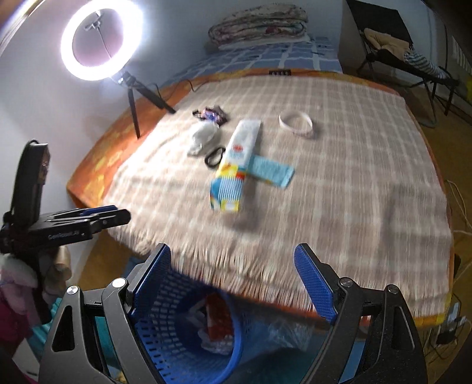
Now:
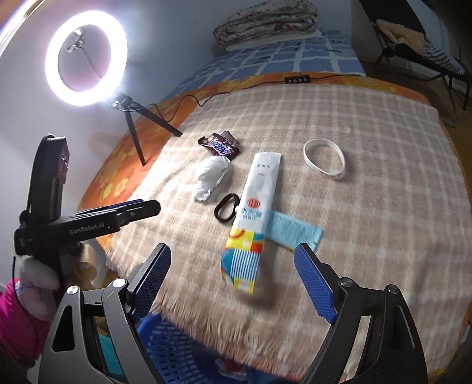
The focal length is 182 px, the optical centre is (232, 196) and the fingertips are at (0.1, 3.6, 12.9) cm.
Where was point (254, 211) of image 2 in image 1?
[238, 153]
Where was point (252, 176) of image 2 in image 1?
[237, 132]
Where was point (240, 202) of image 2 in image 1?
[227, 148]
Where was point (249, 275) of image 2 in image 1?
[234, 195]
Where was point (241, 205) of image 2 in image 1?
[228, 149]
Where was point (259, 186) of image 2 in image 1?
[242, 138]
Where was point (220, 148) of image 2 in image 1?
[211, 117]
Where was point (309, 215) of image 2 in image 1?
[283, 158]
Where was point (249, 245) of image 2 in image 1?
[234, 173]
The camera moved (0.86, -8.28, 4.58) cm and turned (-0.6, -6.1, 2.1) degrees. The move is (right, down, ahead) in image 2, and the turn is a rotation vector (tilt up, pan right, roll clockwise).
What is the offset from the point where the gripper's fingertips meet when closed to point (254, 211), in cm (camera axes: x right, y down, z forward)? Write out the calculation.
Match in image 1: (238, 153)
Lens distortion: small
Corrected for the turn = (238, 153) rotated by (0.6, 6.1, -2.1) degrees = (256, 150)
Parallax in y = 150 − 211 = -61 px
Pixels from centre = 150 − 196 = -46 px
Depth = (focal length × move down − pixels from centre × move ahead) ÷ parallax = (182 × (-8.28) − (-46) × 4.58) ÷ (-61) = (-1506.96 − (-210.68)) ÷ (-61) = -1296.28 ÷ (-61) = 21.3 cm
Right of the camera = (x − centre x) × depth ÷ focal length = (254 − 232) × 21.3 ÷ 182 = 2.6 cm
Down from the camera = (y − centre y) × depth ÷ focal length = (211 − 196) × 21.3 ÷ 182 = 1.8 cm
Offset = (right, down, depth) − fingertips = (2.6, 1.8, 21.3) − (0.1, 3.6, 12.9) = (2.5, -1.8, 8.4) cm
Between the fingers? no
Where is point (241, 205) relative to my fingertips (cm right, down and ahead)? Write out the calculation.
Match in image 1: (228, 149)
Lens distortion: small
Corrected for the turn = (228, 149) rotated by (0.6, 6.1, -2.1) degrees = (246, 147)
Parallax in y = 147 − 205 = -58 px
Pixels from centre = 147 − 196 = -49 px
Depth = (focal length × move down − pixels from centre × move ahead) ÷ parallax = (182 × (-8.28) − (-49) × 4.58) ÷ (-58) = (-1506.96 − (-224.42)) ÷ (-58) = -1282.54 ÷ (-58) = 22.1 cm
Right of the camera = (x − centre x) × depth ÷ focal length = (241 − 232) × 22.1 ÷ 182 = 1.1 cm
Down from the camera = (y − centre y) × depth ÷ focal length = (205 − 196) × 22.1 ÷ 182 = 1.1 cm
Offset = (right, down, depth) − fingertips = (1.1, 1.1, 22.1) − (0.1, 3.6, 12.9) = (1.0, -2.5, 9.2) cm
Between the fingers? no
